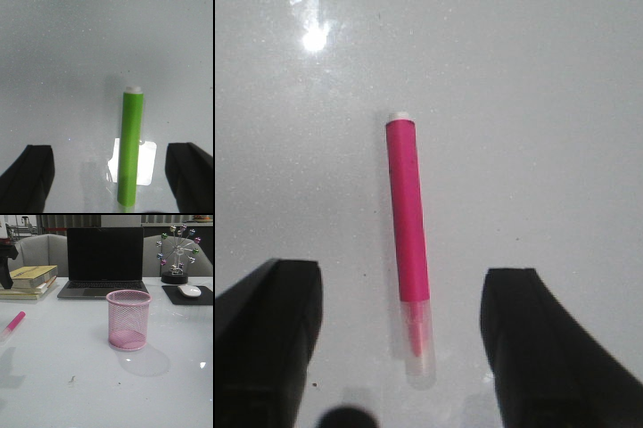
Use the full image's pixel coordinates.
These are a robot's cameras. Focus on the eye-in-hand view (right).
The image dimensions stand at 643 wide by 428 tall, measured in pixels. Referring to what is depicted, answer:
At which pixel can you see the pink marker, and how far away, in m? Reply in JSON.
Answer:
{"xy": [409, 232], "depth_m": 0.220}

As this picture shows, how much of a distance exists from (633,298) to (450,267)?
0.336ft

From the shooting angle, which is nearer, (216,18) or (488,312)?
(488,312)

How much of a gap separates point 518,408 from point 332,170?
0.174m

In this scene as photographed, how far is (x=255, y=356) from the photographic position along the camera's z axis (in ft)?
0.269

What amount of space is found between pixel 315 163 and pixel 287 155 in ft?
0.049

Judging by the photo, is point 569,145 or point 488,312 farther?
point 569,145

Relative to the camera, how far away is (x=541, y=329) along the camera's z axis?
0.301ft

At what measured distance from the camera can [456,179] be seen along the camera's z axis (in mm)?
240

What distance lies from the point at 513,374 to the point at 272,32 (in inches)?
8.72

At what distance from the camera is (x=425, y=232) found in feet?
0.770

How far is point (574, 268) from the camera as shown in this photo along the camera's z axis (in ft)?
0.803

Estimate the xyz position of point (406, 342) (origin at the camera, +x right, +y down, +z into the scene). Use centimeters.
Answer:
(-1.2, 6.5, 22.7)

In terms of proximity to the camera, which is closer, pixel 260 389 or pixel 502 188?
pixel 260 389

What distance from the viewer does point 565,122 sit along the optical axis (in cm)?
25.2

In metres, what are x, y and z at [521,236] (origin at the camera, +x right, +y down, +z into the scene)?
(0.050, 0.012, 0.242)

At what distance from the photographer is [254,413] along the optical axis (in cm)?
7.6

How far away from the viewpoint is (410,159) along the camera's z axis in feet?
0.730
